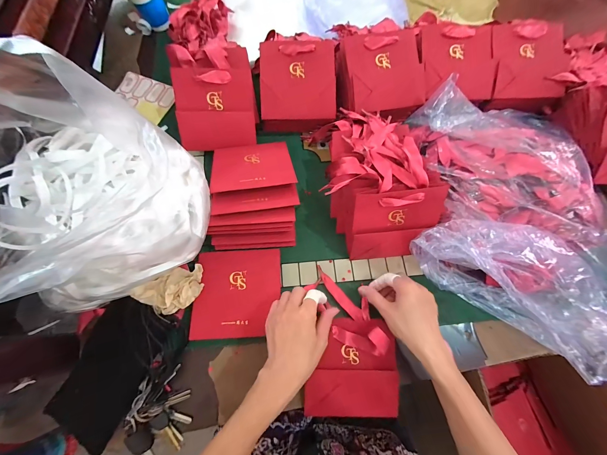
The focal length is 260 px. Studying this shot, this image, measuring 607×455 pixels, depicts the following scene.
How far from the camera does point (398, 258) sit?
456 millimetres

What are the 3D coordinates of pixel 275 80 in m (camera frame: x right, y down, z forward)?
(-0.052, -0.272, 0.471)

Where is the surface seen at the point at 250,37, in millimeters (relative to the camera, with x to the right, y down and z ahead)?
(-122, -436, 586)

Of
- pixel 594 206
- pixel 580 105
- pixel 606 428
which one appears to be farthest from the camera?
pixel 606 428

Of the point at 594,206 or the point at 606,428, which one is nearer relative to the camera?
the point at 594,206

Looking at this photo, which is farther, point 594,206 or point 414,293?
point 594,206

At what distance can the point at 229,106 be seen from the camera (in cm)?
47.8

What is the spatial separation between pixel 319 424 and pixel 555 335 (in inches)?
16.24

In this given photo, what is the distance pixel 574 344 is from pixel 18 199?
0.699 meters

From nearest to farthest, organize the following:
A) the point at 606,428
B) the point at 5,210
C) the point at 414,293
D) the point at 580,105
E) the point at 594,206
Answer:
the point at 5,210 → the point at 414,293 → the point at 594,206 → the point at 580,105 → the point at 606,428

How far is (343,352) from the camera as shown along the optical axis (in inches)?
15.52

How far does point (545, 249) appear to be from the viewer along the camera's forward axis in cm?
33.2

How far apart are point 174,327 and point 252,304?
123mm

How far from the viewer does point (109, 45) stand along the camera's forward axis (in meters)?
0.600

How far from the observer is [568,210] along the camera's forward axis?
1.266 ft

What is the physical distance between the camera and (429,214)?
39.9cm

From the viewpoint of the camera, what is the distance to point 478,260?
326 millimetres

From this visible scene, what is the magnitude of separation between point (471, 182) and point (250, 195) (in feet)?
1.177

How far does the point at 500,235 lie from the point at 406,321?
6.87 inches

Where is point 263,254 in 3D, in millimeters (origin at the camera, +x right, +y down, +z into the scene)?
(-68, 46, 440)

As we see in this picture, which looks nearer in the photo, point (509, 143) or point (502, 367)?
point (509, 143)

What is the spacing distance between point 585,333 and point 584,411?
1.635 feet

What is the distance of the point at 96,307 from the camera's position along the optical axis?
0.409 metres
